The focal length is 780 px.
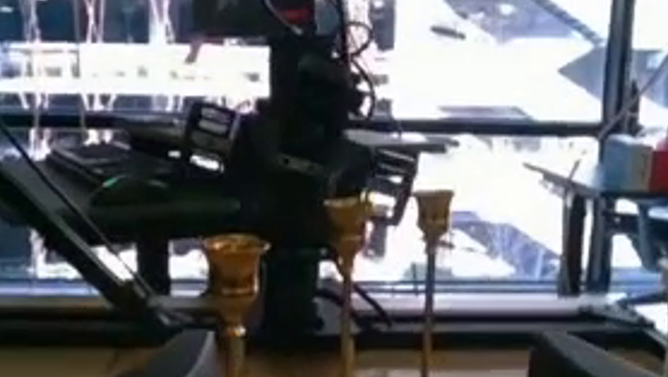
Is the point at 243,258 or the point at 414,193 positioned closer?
the point at 243,258

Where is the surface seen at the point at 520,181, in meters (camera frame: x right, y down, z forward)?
(0.850, -0.028, 3.597)

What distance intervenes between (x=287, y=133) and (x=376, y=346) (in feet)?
0.890

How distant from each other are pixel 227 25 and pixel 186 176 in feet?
1.436

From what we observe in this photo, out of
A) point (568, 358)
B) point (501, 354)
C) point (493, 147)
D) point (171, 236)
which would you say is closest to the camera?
point (568, 358)

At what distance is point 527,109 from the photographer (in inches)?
151.02

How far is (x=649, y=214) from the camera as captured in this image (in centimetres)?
334.8

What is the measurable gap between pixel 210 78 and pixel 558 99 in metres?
1.681

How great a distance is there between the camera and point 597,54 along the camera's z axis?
3.856 m

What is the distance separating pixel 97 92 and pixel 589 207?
2.187 meters

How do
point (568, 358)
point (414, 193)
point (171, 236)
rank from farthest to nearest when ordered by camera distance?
point (171, 236) → point (414, 193) → point (568, 358)

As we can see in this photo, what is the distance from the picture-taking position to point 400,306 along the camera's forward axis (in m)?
0.841

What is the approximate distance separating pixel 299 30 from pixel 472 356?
13.89 inches

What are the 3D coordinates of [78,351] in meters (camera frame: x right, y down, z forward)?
(-0.245, 0.157, 0.731)

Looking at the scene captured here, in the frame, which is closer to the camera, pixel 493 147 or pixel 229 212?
pixel 229 212

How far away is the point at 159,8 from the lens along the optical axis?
11.658ft

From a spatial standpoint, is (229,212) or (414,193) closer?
(414,193)

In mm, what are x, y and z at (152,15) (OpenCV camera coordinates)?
(-824, -780, 3551)

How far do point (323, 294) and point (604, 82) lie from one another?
11.251 ft

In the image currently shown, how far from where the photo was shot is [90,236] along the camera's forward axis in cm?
76.5

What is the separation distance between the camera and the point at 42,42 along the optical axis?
11.481ft

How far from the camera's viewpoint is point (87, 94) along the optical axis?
11.615 feet

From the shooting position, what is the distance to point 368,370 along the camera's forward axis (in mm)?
713
